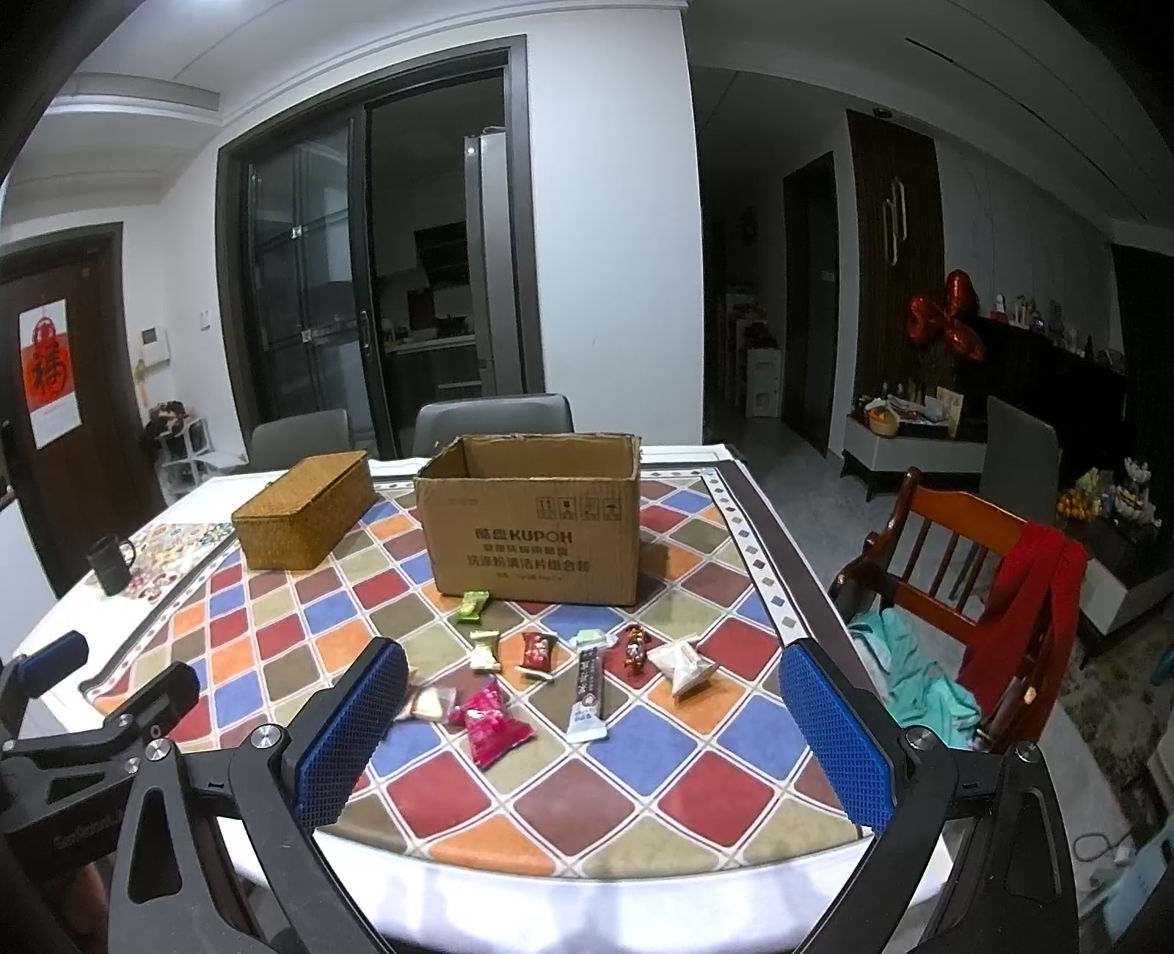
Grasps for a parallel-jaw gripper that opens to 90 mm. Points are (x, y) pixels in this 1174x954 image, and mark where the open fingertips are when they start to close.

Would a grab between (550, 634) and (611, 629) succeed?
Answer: No

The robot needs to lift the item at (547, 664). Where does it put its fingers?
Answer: [[515, 657], [564, 658]]

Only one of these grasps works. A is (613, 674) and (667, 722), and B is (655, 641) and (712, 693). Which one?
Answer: B

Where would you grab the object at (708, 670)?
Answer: [[658, 643], [706, 693]]

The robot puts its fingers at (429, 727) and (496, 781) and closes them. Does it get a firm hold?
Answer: No

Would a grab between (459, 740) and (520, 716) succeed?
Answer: Yes

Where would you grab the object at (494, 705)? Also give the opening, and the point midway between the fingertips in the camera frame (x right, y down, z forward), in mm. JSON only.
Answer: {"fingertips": [[456, 743], [521, 710]], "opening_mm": 63, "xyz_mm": [-86, 183, 336]}

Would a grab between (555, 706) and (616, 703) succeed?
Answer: Yes

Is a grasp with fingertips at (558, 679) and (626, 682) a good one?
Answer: Yes

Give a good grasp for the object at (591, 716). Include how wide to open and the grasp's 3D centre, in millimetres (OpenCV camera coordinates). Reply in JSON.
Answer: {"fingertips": [[567, 681], [616, 680]], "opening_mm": 43, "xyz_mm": [-2, 157, 385]}

